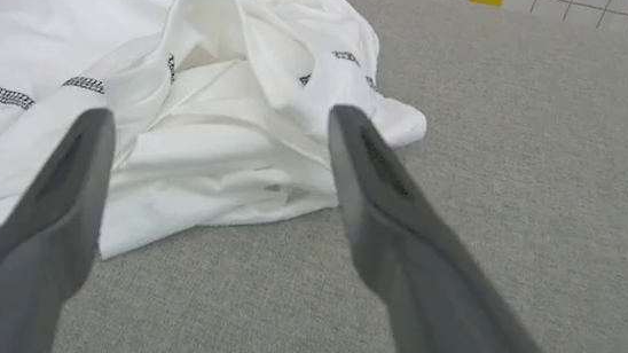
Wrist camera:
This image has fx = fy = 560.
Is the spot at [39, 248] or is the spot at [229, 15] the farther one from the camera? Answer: The spot at [229, 15].
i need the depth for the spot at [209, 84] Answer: 245 mm.
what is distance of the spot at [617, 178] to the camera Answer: 323 mm.
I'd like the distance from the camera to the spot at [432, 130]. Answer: 332 mm.
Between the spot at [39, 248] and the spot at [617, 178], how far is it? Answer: 313 mm.
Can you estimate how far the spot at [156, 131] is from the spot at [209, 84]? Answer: 32 mm.
